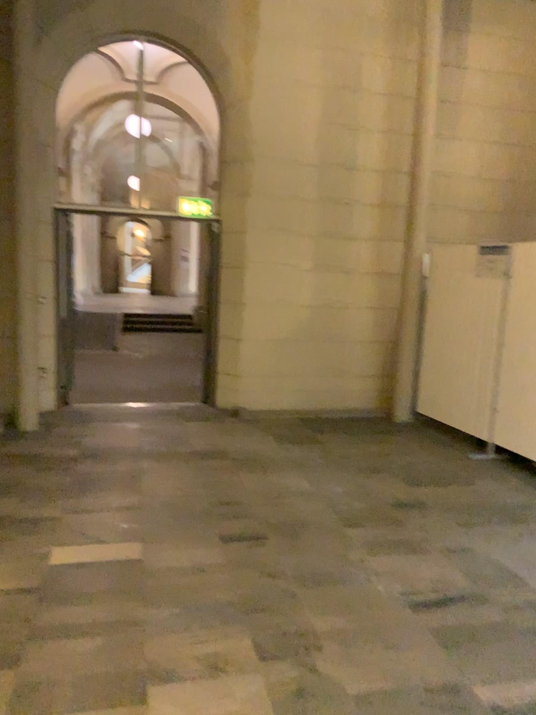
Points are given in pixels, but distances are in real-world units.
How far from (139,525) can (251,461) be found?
1.44 metres

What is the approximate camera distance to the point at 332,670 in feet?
7.92

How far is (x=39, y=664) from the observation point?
2.37 metres

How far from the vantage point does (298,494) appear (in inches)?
169

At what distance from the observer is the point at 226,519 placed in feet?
12.5

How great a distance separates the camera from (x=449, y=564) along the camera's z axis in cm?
336

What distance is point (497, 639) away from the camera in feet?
8.80

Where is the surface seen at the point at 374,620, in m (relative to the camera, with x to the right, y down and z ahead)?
(0.50, 1.27, 2.79)

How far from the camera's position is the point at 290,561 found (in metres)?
3.31

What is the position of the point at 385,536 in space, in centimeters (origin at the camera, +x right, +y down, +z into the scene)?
(74, 116, 369)

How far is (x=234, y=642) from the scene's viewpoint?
2564 millimetres

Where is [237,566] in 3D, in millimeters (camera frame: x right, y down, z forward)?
(-161, 1184, 3221)

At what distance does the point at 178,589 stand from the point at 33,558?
0.86 meters

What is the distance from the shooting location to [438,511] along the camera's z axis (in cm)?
411

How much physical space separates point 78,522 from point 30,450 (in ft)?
5.01
